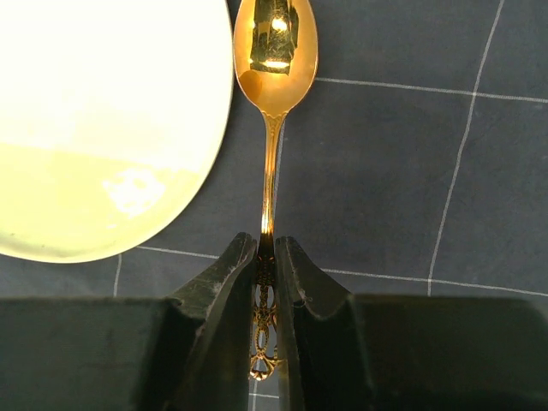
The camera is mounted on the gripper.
the point at x=273, y=52 range from camera: 12.8 cm.
Euclidean the point at x=175, y=171–the point at x=41, y=101: 7.6 cm.
the point at x=397, y=268 range from camera: 18.1 cm.
the point at x=176, y=166 distance from lens: 17.0 cm.
